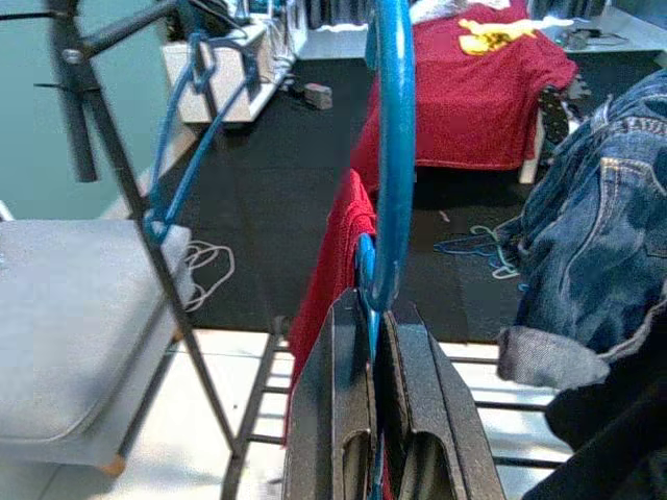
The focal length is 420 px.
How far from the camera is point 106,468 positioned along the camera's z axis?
2.983 feet

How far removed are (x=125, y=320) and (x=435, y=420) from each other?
0.895 m

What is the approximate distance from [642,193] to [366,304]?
330 millimetres

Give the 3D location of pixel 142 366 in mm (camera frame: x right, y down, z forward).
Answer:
(-415, 267, 919)

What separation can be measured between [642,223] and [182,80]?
0.381 meters

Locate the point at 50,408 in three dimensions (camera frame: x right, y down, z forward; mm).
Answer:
(-463, 272, 691)

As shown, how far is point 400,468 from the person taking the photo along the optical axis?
6.9cm

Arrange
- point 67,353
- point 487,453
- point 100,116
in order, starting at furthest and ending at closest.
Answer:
point 67,353
point 100,116
point 487,453

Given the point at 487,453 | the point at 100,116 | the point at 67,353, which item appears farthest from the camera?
the point at 67,353

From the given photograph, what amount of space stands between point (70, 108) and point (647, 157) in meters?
0.468

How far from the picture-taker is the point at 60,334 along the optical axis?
79.3cm

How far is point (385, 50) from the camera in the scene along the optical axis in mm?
59

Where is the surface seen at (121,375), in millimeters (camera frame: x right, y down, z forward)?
(-406, 254, 810)

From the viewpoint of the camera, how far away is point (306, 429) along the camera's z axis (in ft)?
0.221

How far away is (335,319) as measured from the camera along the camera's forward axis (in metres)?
0.084

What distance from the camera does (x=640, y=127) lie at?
1.086ft

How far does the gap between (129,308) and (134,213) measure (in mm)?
476

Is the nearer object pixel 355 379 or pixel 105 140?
pixel 355 379

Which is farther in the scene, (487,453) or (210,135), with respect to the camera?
(210,135)

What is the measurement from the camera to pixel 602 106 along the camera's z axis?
0.374m

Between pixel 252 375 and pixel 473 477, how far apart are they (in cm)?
116.1

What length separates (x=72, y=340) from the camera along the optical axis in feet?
2.566

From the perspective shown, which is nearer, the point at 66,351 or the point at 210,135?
the point at 210,135
